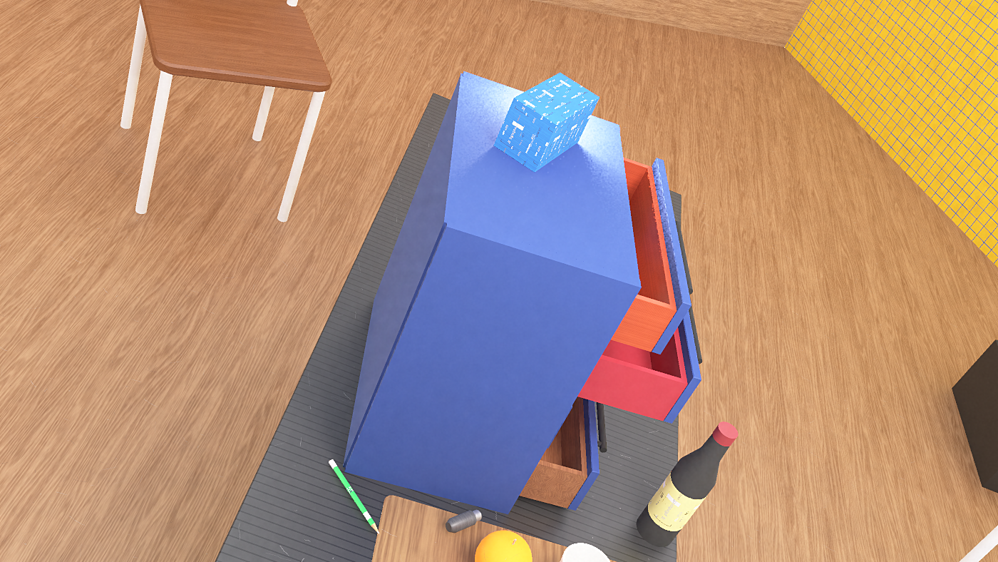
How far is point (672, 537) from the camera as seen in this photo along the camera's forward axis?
1524mm

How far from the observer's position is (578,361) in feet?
4.24

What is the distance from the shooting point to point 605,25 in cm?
482.9

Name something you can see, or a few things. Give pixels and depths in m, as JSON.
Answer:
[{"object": "bottle", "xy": [684, 488], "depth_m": 1.458}, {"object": "box", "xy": [545, 121], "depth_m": 1.290}]

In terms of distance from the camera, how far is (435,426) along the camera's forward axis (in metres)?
1.37

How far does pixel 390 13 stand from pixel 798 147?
186.6cm

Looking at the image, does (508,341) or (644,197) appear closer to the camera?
(508,341)

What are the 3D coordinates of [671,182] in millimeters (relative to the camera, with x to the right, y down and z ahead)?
(649, -371, 3898)

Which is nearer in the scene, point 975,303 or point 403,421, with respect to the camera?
point 403,421

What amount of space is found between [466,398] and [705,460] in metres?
0.36

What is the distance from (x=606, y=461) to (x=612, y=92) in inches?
114.06

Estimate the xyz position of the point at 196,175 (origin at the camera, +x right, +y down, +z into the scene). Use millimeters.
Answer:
(-849, -295, 2915)

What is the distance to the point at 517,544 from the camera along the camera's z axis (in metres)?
1.35

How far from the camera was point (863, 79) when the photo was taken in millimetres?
5018

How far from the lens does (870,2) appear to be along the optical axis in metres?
5.00

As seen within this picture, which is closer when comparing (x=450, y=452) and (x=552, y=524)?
(x=450, y=452)

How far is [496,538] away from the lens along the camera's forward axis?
1350 mm

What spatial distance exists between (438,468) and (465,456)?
0.04 m
